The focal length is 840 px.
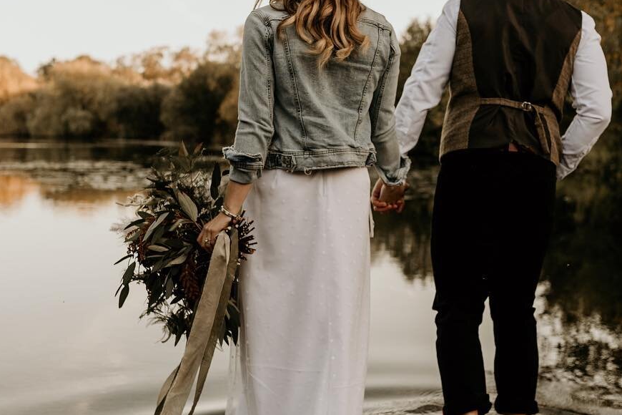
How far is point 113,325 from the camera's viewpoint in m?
6.44

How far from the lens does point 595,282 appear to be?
859 cm

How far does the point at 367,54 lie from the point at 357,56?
1.7 inches

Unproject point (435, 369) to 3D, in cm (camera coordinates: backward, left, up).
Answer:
(-528, -79, -103)

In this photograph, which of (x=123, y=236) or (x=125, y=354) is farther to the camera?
(x=125, y=354)

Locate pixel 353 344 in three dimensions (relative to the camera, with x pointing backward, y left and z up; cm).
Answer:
(-338, -17, -56)

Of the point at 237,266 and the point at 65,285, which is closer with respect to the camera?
the point at 237,266

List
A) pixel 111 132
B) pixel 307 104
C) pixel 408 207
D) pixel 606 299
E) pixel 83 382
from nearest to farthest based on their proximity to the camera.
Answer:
1. pixel 307 104
2. pixel 83 382
3. pixel 606 299
4. pixel 408 207
5. pixel 111 132

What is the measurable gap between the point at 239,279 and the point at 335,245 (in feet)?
1.42

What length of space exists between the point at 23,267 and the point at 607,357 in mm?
6083

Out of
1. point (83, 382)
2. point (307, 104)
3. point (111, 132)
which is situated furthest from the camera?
point (111, 132)

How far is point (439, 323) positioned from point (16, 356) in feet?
10.3

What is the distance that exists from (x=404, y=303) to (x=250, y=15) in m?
4.68

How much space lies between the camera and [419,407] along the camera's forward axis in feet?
14.6

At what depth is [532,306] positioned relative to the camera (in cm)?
377

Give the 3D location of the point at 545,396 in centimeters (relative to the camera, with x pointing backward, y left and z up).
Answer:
(-468, -133, -106)

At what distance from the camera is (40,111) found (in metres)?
59.0

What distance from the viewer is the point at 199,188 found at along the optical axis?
11.3 feet

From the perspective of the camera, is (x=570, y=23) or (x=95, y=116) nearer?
(x=570, y=23)

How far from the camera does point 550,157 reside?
3.67 meters

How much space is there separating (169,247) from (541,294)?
5343 millimetres

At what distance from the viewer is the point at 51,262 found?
9.29 metres

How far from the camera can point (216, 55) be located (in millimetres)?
56359
